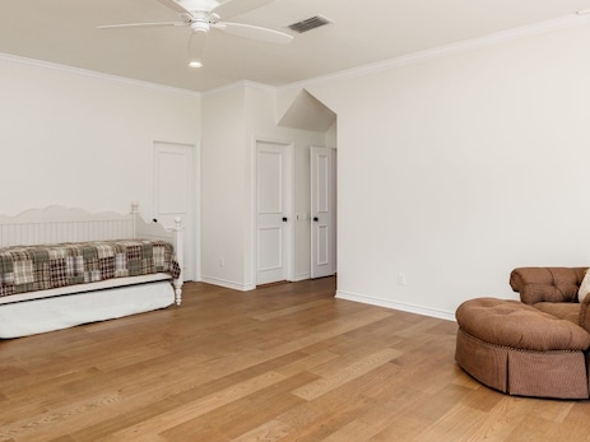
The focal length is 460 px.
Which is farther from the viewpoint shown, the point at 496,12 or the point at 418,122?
the point at 418,122

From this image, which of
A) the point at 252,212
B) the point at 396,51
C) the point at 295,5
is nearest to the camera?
the point at 295,5

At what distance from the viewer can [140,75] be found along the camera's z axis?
5193mm

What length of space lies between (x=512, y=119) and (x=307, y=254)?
3311 mm

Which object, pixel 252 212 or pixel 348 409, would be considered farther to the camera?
pixel 252 212

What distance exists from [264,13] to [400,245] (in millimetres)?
2641

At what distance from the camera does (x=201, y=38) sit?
2945 mm

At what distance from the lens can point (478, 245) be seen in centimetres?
431

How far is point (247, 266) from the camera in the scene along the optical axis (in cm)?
572

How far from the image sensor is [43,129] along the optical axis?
468 centimetres

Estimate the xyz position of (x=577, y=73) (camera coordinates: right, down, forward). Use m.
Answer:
(2.24, -1.18, 3.74)

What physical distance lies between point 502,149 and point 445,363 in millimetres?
1977

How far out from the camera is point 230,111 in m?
5.74

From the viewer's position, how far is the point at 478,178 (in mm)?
4285

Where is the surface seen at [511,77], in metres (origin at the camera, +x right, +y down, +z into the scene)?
(1.87, -1.25, 4.05)

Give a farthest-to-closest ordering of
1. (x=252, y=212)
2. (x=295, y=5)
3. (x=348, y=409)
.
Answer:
(x=252, y=212) → (x=295, y=5) → (x=348, y=409)

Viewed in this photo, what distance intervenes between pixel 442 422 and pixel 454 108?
2.94 metres

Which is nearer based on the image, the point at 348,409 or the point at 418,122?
the point at 348,409

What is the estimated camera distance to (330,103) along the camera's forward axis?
17.5ft

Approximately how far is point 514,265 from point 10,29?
15.6 feet

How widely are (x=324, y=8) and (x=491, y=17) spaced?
1.36 meters

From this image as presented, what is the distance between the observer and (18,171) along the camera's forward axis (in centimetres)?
452

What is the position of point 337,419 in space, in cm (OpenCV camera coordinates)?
(21, 104, 247)
